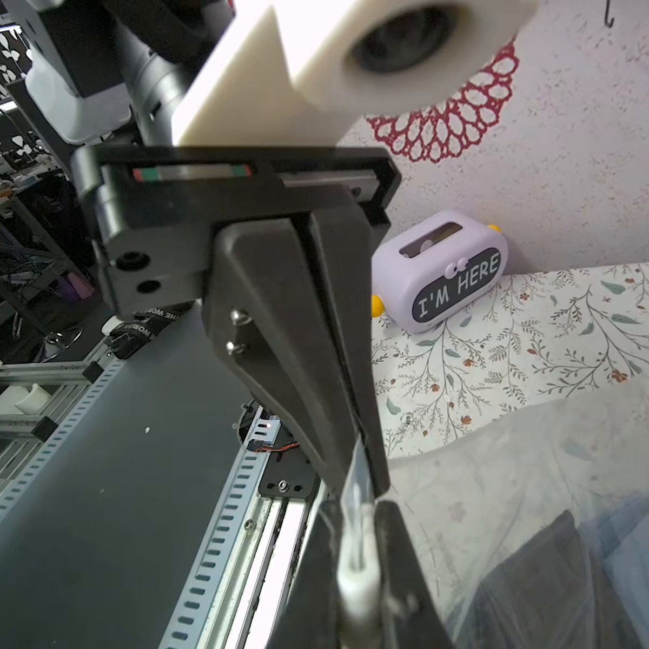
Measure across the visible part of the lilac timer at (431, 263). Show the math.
Physical size ~ 13.3 cm
Edge pixels: (412, 227), (457, 310)
Size in pixels = sqrt((457 - 412)**2 + (310 - 227)**2) = 94 px
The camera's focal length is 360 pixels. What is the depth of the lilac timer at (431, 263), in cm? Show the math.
Distance from the camera = focal length * physical size / size in pixels = 360 * 13.3 / 94 = 50.9 cm
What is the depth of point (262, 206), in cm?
9.8
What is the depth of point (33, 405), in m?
0.659
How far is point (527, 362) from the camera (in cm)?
46.1
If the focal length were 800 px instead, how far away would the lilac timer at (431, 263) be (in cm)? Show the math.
Distance from the camera = focal length * physical size / size in pixels = 800 * 13.3 / 94 = 113.2 cm
